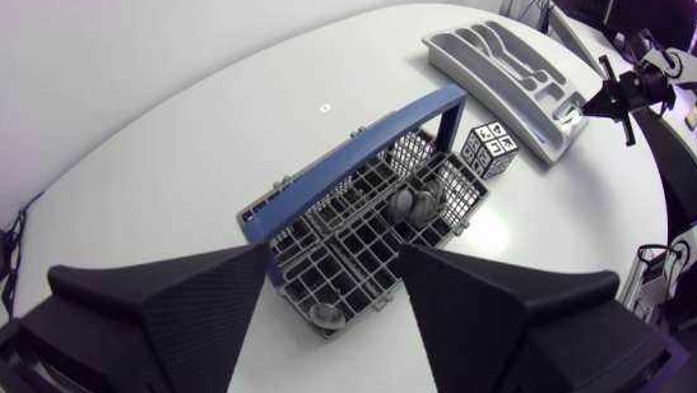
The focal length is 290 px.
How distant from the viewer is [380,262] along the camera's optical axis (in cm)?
24.3

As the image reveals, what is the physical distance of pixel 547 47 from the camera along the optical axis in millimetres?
639

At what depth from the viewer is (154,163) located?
0.443m

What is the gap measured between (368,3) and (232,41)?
1.324 feet

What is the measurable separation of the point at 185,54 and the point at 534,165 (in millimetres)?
727

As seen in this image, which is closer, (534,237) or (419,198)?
(419,198)

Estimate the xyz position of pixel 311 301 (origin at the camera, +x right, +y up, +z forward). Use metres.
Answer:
(-0.030, -0.089, 0.232)

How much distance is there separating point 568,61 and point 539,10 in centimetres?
78.7

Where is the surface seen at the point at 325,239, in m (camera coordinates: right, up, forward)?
(-0.020, -0.038, 0.253)

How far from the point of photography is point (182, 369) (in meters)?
0.046

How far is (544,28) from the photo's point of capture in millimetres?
1031

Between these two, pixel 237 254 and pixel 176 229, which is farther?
pixel 176 229

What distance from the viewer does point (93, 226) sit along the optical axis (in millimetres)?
379

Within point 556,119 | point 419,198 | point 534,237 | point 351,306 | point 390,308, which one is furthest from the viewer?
point 556,119

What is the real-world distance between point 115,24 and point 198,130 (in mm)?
287

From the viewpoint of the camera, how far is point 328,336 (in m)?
0.214

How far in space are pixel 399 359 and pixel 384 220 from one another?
0.182m

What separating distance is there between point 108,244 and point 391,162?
1.555 feet

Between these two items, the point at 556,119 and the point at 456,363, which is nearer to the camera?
the point at 456,363

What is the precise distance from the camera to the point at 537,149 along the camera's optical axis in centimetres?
43.1

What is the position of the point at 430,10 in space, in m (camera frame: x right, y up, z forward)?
(0.248, 0.536, 0.697)

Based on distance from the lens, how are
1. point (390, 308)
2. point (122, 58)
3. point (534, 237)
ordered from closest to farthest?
point (390, 308) → point (534, 237) → point (122, 58)

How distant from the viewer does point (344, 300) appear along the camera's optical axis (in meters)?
0.226
